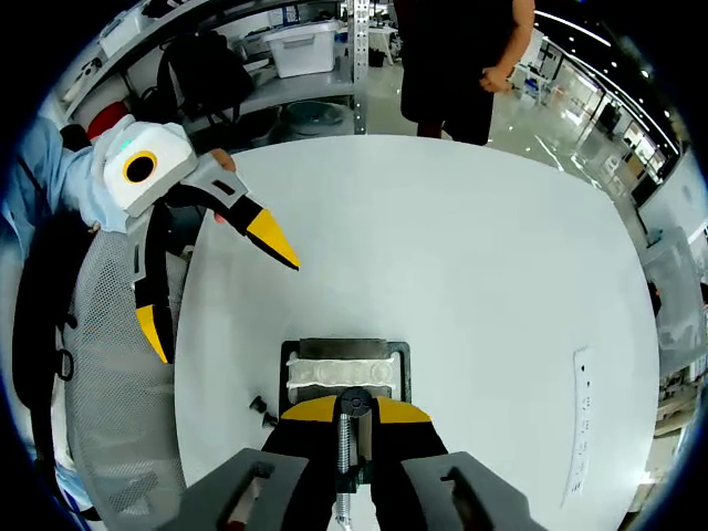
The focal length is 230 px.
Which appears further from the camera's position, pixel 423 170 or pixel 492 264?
pixel 423 170

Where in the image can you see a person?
(453, 45)

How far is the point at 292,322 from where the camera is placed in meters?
0.253

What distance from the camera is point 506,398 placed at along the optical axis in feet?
0.706

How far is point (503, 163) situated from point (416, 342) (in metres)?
0.431

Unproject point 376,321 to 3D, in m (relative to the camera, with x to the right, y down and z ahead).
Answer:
(0.022, 0.043, 0.255)

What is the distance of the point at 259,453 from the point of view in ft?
0.164

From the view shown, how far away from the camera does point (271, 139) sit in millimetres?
979

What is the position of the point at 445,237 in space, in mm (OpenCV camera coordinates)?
(121, -61, 299)

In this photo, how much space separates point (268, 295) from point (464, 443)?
28.9cm

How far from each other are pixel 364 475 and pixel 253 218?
0.237m

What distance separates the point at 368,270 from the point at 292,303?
0.098 metres

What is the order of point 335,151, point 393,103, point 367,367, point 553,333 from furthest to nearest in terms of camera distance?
point 393,103, point 335,151, point 553,333, point 367,367

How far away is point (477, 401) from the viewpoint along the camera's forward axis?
21.7 cm

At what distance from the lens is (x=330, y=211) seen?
314 mm

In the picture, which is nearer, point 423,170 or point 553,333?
point 553,333

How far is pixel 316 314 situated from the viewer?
0.257m

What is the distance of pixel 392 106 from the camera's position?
5.762ft

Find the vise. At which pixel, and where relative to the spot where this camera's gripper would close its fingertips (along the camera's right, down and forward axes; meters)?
(343, 350), offset (-0.016, -0.002, 0.074)
